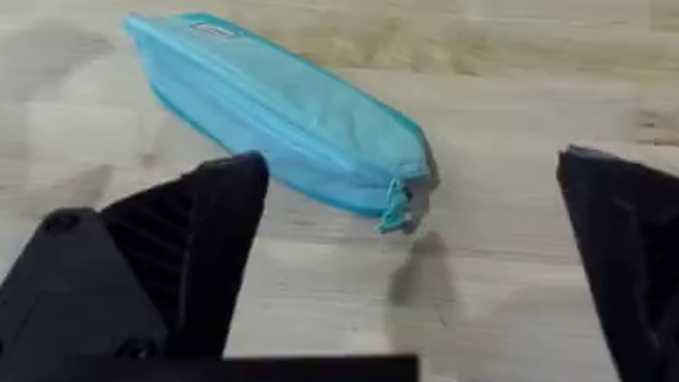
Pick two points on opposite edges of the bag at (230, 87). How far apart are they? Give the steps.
Physical size ≈ 20.6 cm
Edges: (131, 36), (409, 180)
Size in pixels = √((409 − 131)² + (180 − 36)²) = 313 px
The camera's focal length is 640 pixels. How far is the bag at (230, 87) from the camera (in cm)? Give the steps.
Distance from the camera = focal length × physical size / size in pixels = 640 × 20.6 / 313 = 42.1 cm
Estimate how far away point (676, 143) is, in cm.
46.6
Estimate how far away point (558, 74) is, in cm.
48.8
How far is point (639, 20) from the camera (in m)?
0.497
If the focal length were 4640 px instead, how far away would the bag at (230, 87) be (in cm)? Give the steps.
Distance from the camera = focal length × physical size / size in pixels = 4640 × 20.6 / 313 = 305.4 cm
